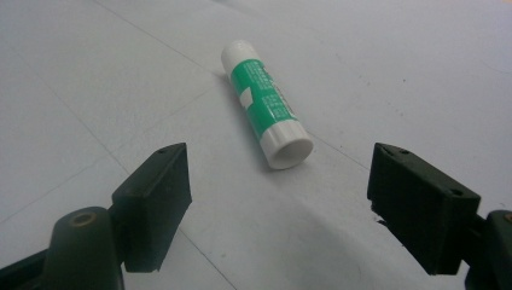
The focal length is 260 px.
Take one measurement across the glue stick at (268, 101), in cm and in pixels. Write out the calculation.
Actual span ≈ 2.2 cm
Edges: (247, 112), (281, 95)
Span in pixels = √((281 − 247)² + (112 − 95)²) = 38 px
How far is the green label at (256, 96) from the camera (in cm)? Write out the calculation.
Actual span ≈ 2.2 cm
Edges: (243, 104), (276, 86)
Span in pixels = √((276 − 243)² + (104 − 86)²) = 38 px
Depth = focal length × actual span ÷ span in pixels = 260 × 2.2 ÷ 38 = 15.1 cm
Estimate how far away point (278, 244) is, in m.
0.125
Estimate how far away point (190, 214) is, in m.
0.133
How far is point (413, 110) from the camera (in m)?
0.181
